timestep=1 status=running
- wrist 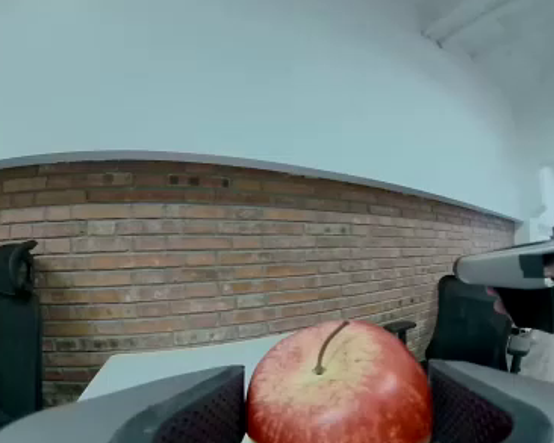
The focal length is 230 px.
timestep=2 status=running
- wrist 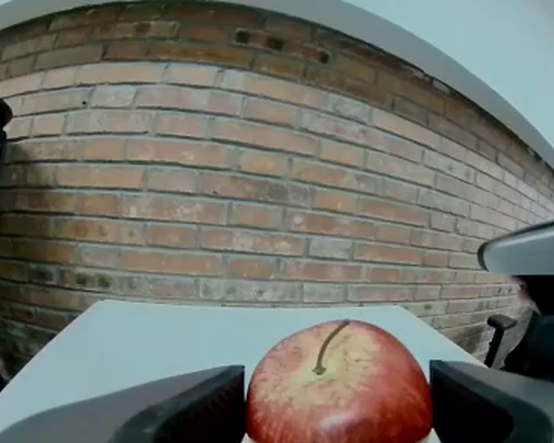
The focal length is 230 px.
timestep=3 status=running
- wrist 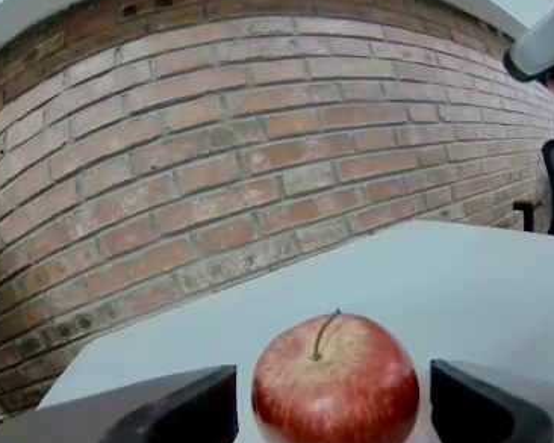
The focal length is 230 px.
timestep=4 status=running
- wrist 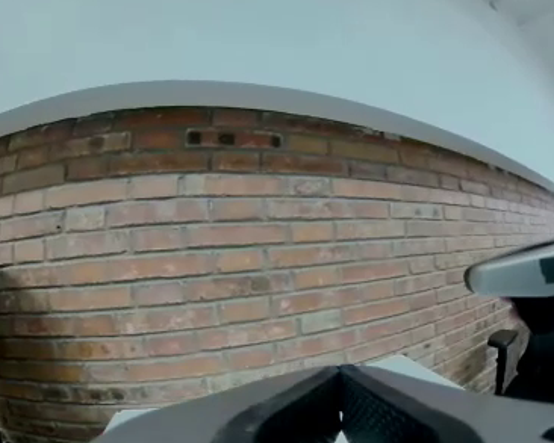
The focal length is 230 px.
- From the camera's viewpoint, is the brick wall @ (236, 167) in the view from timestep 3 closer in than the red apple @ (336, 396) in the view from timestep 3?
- No
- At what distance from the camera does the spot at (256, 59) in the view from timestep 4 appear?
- Looks like 438 millimetres.
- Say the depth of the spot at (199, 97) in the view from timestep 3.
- 419 millimetres, roughly.
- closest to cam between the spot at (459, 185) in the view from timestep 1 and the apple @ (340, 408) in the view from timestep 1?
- The apple @ (340, 408) in the view from timestep 1 is nearer.
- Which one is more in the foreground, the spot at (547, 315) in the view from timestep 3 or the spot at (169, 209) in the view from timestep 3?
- Should be the spot at (547, 315) in the view from timestep 3.
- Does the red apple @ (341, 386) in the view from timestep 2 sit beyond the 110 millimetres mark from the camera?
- No
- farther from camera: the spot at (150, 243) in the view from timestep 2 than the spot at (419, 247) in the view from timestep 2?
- No
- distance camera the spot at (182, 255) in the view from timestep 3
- Depth: 420 millimetres.
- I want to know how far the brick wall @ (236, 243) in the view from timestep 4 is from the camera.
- Around 520 millimetres.
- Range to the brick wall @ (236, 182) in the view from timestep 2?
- Around 499 millimetres.
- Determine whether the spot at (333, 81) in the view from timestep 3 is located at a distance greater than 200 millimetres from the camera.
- Yes
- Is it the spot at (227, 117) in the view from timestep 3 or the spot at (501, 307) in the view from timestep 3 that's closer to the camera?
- The spot at (501, 307) in the view from timestep 3 is closer to the camera.
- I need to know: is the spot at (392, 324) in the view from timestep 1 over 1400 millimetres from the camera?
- No
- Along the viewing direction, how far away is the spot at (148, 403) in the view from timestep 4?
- Maybe 426 millimetres.
